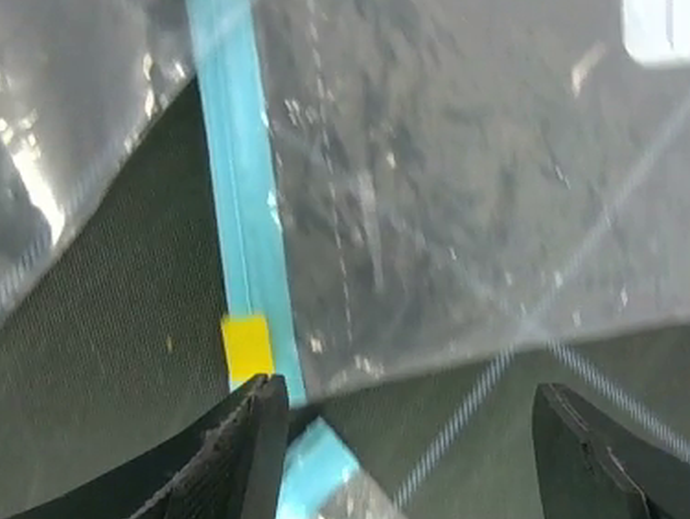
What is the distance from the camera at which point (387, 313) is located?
17.6 centimetres

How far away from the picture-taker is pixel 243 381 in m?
0.154

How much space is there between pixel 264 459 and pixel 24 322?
6.2 centimetres

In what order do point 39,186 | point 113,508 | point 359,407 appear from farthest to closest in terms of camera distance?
point 359,407
point 39,186
point 113,508

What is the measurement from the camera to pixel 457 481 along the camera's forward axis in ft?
0.613

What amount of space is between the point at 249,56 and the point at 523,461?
0.124 metres

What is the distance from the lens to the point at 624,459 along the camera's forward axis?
0.308ft

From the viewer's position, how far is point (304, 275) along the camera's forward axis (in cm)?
17.0

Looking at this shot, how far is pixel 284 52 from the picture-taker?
163 millimetres

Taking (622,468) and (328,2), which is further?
(328,2)

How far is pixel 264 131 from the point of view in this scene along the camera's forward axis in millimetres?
162

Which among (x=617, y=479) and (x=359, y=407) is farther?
(x=359, y=407)

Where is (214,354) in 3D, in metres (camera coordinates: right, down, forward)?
(-0.029, 0.022, 0.168)

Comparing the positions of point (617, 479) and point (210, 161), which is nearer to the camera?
point (617, 479)

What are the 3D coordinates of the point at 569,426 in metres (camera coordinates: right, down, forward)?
(0.036, 0.027, 0.113)

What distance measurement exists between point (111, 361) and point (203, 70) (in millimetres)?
65

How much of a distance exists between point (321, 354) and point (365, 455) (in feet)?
0.096

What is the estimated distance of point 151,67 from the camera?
15.6cm

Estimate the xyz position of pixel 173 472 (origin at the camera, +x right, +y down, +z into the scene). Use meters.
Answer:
(-0.023, 0.029, 0.099)

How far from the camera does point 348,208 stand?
0.560 feet

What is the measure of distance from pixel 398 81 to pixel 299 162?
1.17 inches

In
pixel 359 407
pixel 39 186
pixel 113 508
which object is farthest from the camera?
pixel 359 407
